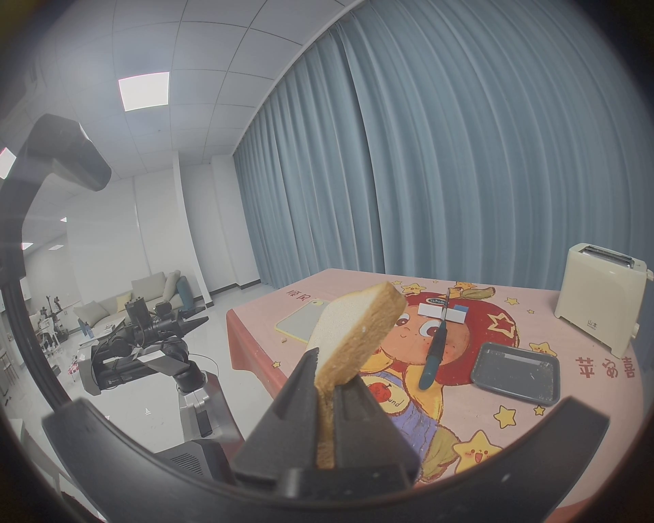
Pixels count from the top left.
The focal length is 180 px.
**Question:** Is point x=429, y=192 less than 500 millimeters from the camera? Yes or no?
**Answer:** no

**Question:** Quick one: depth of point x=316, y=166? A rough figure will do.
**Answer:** about 1528 millimeters

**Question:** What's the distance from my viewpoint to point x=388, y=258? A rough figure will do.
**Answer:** about 1204 millimeters

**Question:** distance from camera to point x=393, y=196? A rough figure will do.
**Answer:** about 1089 millimeters

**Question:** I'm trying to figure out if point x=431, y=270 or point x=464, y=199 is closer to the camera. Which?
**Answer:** point x=464, y=199

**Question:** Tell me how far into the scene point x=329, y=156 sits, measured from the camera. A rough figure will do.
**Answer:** about 1372 millimeters

